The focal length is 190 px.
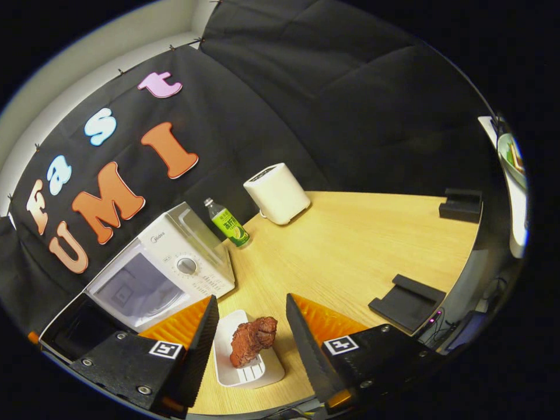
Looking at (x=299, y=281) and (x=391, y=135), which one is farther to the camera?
(x=391, y=135)

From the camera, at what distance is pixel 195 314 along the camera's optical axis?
0.318 ft

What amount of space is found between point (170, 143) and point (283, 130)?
0.55 m

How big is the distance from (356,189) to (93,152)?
1.33 meters

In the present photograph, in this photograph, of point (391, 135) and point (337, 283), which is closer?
point (337, 283)

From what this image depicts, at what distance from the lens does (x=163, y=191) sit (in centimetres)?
70.1

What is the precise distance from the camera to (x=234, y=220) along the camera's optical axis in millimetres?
561

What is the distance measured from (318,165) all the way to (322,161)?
1.35 inches

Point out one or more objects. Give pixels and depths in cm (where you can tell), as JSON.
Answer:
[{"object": "small white tray", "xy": [248, 367]}, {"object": "green bottle", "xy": [228, 224], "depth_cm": 54.1}, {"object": "microwave", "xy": [187, 256], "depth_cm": 31.7}, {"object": "white appliance", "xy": [277, 192], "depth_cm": 49.3}]

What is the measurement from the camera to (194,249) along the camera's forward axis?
0.32 m

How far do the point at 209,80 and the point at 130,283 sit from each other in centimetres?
113.6

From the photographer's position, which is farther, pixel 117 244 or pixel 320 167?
pixel 320 167

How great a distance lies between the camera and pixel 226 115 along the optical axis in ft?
2.51

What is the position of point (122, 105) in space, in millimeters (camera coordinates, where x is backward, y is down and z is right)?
(-551, -636, -762)

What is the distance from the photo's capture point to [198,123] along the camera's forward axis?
730 millimetres

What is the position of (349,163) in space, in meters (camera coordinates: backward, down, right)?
(-0.794, -0.240, 0.322)

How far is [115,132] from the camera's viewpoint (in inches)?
22.11

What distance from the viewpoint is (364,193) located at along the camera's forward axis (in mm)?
416
